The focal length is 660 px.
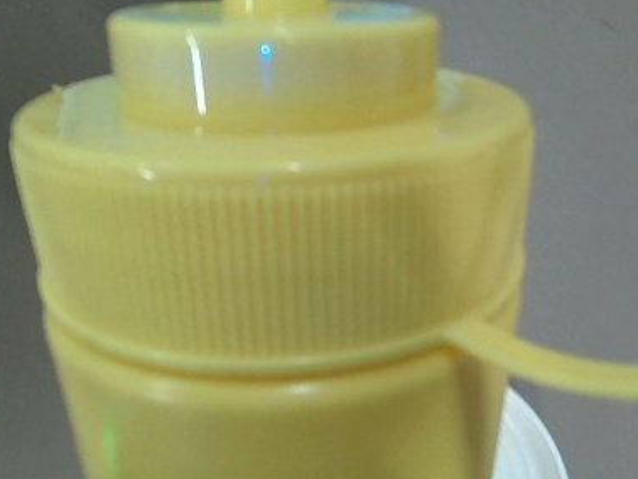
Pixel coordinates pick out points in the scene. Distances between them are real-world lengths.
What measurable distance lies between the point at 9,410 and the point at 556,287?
0.265 m

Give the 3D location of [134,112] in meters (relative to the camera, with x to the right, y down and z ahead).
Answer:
(-0.021, -0.014, 0.077)

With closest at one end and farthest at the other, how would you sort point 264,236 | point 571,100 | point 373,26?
point 264,236, point 373,26, point 571,100

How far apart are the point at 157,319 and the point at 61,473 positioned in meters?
0.286

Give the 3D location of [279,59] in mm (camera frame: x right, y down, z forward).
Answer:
(-4, -19, 70)

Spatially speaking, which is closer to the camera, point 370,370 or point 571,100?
point 370,370

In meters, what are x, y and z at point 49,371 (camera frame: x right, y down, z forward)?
(-0.125, 0.062, 0.307)

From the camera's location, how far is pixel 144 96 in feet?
0.247

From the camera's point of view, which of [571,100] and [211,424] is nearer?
[211,424]

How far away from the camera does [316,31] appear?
0.235 feet

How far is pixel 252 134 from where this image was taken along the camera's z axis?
0.231ft

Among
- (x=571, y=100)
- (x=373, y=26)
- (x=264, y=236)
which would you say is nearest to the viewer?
(x=264, y=236)

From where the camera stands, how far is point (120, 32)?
0.077 meters

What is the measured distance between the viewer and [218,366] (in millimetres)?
71

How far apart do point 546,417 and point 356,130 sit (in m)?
0.283

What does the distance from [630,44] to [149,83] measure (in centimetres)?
27.8

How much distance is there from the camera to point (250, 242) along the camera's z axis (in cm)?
6.5

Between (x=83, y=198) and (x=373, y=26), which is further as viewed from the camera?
(x=373, y=26)

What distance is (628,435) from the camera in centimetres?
31.7

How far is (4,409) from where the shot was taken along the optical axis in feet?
1.014

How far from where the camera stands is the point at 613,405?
31.5 centimetres

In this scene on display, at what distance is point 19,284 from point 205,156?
0.268m

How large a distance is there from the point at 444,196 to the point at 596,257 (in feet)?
0.861
